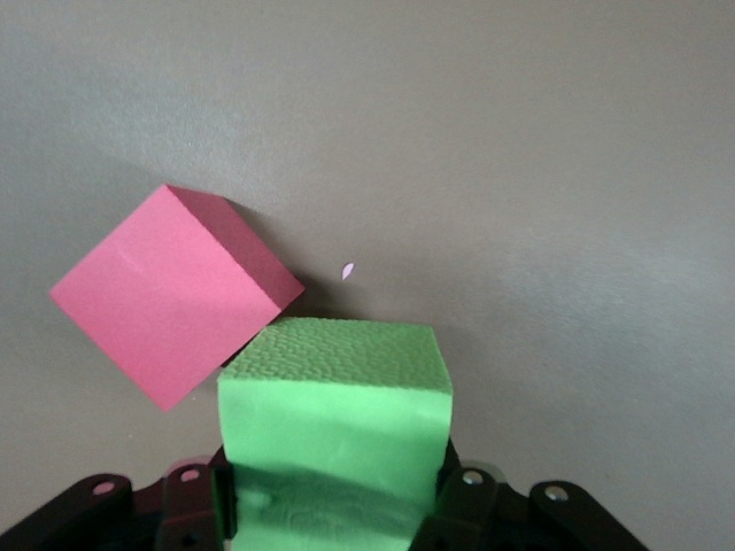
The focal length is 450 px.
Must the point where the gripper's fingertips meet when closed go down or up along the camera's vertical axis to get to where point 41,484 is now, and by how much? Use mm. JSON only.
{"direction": "down", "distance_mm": 44}

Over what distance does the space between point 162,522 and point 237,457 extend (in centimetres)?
3.4

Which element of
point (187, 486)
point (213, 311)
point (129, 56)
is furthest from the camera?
point (129, 56)

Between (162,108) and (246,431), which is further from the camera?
(162,108)

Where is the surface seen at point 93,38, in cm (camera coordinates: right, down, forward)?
(-12.6, -11.0, 20.0)

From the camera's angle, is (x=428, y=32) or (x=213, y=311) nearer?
(x=213, y=311)

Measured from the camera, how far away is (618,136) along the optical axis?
8.28 inches

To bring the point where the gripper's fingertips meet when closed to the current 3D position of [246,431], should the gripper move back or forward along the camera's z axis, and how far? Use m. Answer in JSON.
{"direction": "back", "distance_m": 0.049}

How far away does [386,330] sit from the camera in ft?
0.51

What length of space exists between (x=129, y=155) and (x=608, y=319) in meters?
0.25

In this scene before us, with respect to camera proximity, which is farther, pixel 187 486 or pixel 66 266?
pixel 66 266

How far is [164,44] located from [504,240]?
0.18 m

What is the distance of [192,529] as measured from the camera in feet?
0.28

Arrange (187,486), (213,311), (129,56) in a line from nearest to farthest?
1. (187,486)
2. (213,311)
3. (129,56)

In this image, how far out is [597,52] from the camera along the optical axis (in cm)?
20.5

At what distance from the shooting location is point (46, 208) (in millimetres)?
210

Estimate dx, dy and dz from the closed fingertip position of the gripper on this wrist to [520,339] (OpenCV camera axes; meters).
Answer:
(0.085, -0.033, 0.059)

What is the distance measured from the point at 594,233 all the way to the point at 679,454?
0.418 feet

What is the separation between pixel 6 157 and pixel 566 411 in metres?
0.30

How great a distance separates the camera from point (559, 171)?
0.21m

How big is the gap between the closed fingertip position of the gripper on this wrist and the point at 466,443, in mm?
92

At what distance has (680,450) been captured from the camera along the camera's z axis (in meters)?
0.23

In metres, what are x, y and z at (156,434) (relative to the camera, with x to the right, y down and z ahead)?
(-0.110, 0.079, 0.227)

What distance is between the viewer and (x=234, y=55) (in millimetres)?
202

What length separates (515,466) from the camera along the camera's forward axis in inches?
9.13

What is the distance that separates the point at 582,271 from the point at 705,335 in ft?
0.24

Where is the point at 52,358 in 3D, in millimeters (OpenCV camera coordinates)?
(-159, 39, 220)
